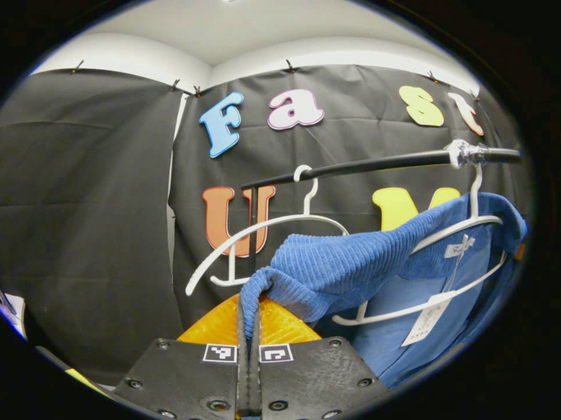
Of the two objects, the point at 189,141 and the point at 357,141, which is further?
the point at 189,141

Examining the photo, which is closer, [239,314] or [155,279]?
[239,314]

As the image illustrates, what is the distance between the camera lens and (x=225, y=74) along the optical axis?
3.666 feet

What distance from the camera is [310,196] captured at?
0.293 meters

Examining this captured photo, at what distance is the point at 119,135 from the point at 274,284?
0.841 m

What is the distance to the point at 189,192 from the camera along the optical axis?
2.277 feet

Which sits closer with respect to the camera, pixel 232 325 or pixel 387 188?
pixel 232 325

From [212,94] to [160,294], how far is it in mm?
1098

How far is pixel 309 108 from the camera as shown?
1.925 feet

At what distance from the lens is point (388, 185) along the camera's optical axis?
0.501 metres

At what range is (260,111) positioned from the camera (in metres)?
0.641

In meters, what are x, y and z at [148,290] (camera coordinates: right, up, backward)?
(-0.528, -0.383, -0.556)

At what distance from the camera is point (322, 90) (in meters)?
0.578

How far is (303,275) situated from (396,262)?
3.23 inches

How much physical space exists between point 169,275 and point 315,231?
0.626 metres

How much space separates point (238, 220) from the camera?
641 mm

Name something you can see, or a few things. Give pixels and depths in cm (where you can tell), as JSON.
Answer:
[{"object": "white hanger", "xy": [438, 236]}, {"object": "blue corduroy garment", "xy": [345, 268], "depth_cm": 12.1}, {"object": "bare hanger", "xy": [263, 225]}, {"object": "black rail", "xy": [374, 165], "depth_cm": 19.7}]

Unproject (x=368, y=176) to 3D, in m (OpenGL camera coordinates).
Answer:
(0.274, 0.116, -0.524)
